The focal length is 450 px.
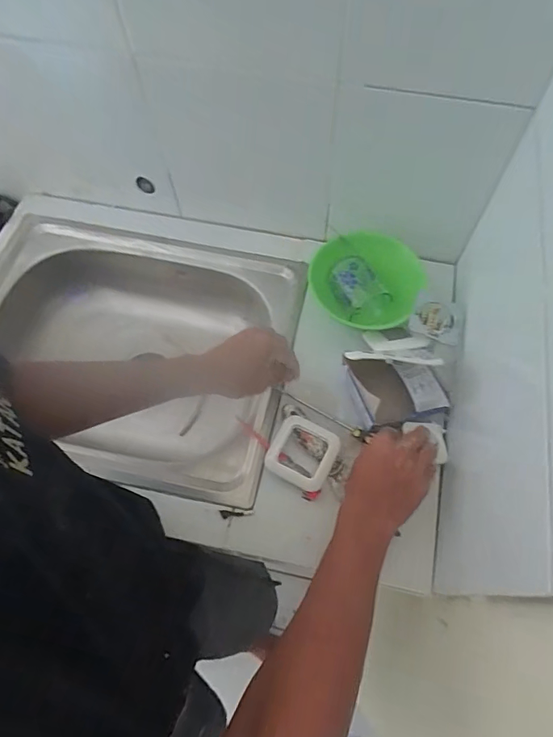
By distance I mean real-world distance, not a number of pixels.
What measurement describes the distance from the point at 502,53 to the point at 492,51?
0.045ft

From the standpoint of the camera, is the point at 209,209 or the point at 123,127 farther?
the point at 209,209

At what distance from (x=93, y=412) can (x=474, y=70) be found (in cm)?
55.8

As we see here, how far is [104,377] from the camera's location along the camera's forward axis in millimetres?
520

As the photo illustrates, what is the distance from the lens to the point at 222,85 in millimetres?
611

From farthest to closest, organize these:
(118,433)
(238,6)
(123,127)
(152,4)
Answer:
(118,433), (123,127), (152,4), (238,6)

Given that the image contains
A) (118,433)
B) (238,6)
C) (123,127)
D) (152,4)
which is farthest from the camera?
(118,433)

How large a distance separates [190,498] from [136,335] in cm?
38.5

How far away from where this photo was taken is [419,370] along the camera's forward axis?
595 millimetres

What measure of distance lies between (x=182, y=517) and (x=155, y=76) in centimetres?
55.4

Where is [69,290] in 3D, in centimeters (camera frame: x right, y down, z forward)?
(-36.1, -13.6, 81.3)

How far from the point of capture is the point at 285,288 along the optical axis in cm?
73.3

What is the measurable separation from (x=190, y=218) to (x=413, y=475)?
0.564 m

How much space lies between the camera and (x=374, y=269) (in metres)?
0.690

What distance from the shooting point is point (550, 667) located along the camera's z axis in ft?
0.966

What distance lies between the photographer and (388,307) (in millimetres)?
671

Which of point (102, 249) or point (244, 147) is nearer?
point (244, 147)

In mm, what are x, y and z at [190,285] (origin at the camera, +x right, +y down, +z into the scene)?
(-148, -144, 798)

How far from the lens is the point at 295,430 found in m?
0.587

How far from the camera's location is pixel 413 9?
0.378 m

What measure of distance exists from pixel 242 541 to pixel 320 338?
0.963 ft

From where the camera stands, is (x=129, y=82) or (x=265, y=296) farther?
(x=265, y=296)

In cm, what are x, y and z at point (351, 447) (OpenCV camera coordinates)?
(9.9, 10.5, 58.6)
